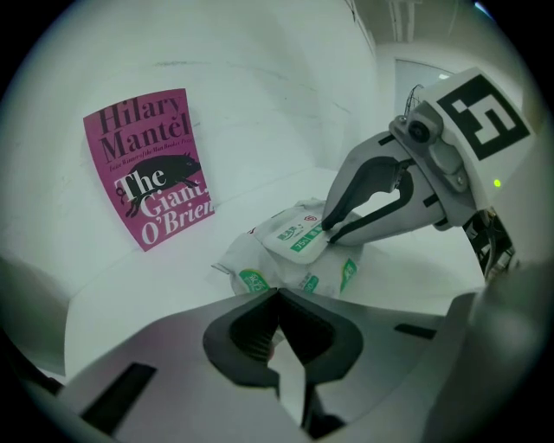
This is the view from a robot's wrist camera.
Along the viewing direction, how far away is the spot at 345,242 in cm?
roughly 11.5 cm

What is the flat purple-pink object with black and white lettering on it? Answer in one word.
Book

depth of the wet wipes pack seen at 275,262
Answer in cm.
roughly 13.2 cm

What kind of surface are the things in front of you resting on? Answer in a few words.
A plain white surface

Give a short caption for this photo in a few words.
Robot gripper touching a wipes pack near a book

